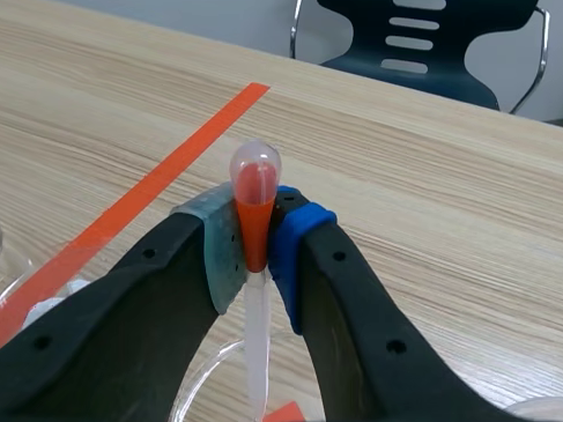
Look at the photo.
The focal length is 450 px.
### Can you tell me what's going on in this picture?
A black gripper with blue-wrapped tips is holding a small plastic dropper upright above a table, with a dark chair in the background.

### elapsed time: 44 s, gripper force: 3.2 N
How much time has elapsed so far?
The elapsed time is 44 s.

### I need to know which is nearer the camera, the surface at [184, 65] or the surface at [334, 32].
the surface at [184, 65]

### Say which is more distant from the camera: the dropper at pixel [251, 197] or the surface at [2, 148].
the surface at [2, 148]

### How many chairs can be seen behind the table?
Just one

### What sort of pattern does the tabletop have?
The tabletop has a light wood-grain pattern of fine streaks.

